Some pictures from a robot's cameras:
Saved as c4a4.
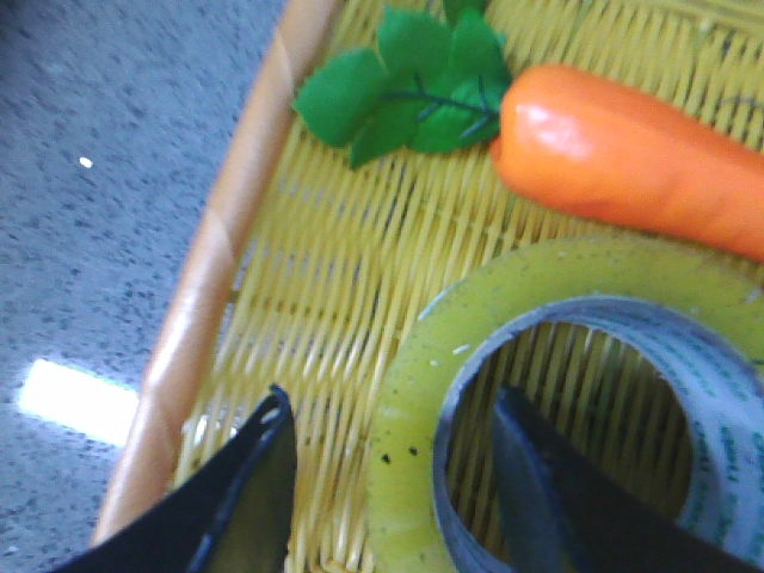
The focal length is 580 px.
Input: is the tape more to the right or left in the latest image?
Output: Right
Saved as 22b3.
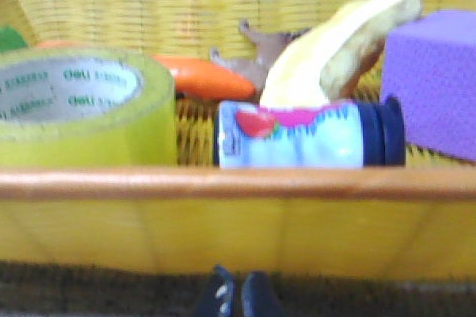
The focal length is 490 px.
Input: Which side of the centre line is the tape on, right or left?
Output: Left
